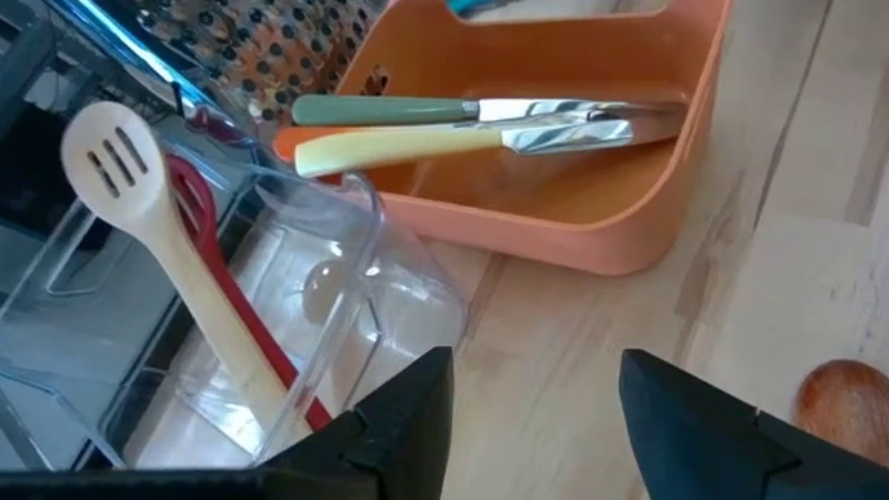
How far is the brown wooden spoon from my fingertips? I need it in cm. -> 15.6 centimetres
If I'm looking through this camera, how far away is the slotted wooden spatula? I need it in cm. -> 30.1 centimetres
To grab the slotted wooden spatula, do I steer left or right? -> left
